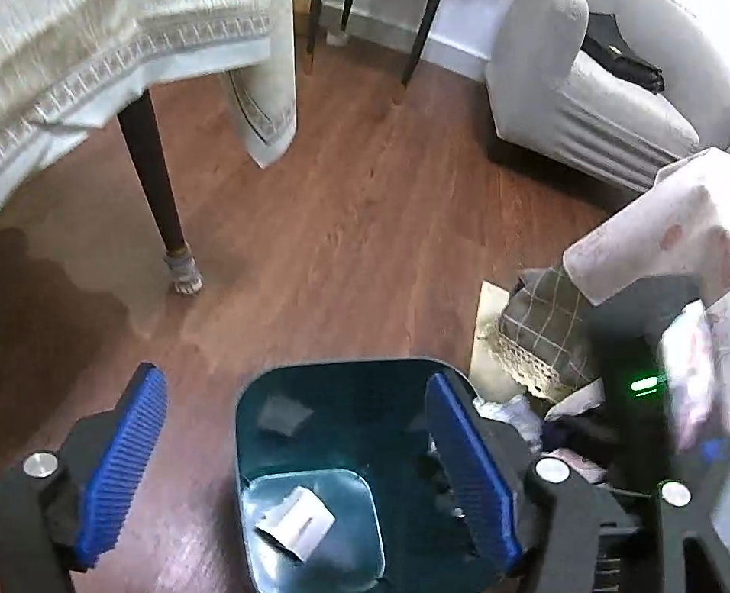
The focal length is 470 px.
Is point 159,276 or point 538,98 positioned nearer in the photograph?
point 159,276

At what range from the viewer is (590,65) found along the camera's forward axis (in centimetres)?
104.6

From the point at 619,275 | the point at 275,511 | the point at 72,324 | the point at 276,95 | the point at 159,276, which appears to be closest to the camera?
the point at 619,275

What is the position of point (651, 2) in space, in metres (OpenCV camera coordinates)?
(1.023, -0.931, 1.132)

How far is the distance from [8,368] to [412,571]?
626mm

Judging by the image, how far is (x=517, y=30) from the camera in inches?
42.99

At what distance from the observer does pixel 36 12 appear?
0.555ft

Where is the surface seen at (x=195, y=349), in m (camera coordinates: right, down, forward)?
(-0.255, 0.083, 0.677)

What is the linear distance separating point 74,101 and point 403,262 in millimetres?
722

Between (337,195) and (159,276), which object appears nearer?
(159,276)

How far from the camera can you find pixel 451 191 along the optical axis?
43.72 inches

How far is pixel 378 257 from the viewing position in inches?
35.50

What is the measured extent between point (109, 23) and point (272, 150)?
0.283m

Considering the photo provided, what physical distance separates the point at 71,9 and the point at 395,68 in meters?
1.487

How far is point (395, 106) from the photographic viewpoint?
1313 millimetres

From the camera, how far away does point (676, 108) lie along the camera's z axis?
1121 mm

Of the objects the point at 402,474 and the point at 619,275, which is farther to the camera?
the point at 402,474

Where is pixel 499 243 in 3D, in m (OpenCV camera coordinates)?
(0.308, -0.113, 1.031)

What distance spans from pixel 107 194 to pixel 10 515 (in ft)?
2.975

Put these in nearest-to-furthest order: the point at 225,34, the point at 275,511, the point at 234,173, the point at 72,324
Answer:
the point at 225,34, the point at 275,511, the point at 72,324, the point at 234,173

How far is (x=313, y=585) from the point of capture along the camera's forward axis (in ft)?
1.653

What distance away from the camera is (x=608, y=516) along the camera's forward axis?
78 mm

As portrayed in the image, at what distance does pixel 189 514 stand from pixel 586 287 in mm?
539
